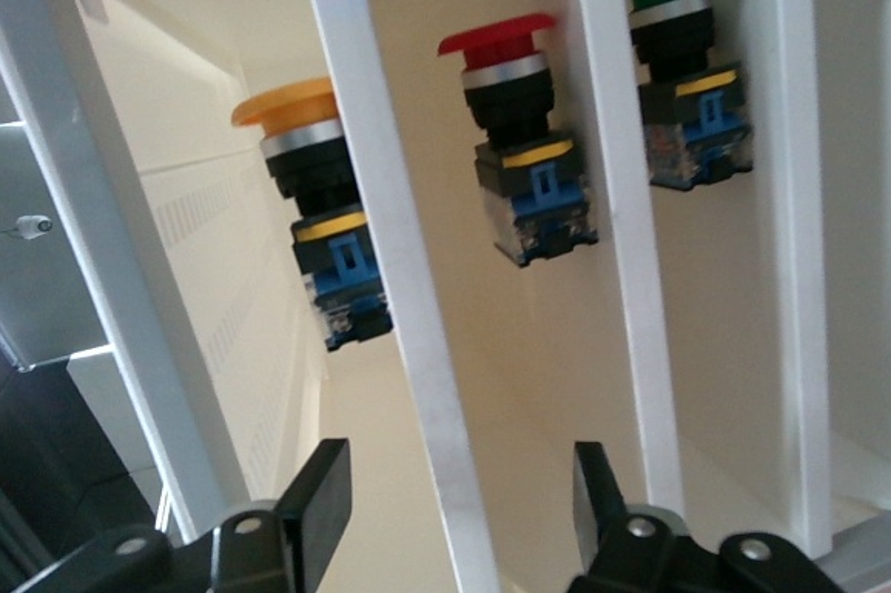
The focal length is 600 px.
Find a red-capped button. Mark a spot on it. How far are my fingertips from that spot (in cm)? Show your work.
Where the fingertips would meet: at (459, 489), depth ≈ 16.4 cm
Red-capped button: at (500, 42), depth ≈ 18.2 cm
Forward = object depth - fingertip depth = 18.2 - 16.4 = 1.8 cm
Right of the fingertips ≈ 1.1 cm
Down from the fingertips ≈ -13.0 cm
Distance = √(forward² + right² + down²) = √(1.8² + 1.1² + (-13.0)²) = 13.2 cm
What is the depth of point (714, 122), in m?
0.21
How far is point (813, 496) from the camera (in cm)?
22.7
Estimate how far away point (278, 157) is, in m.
0.17
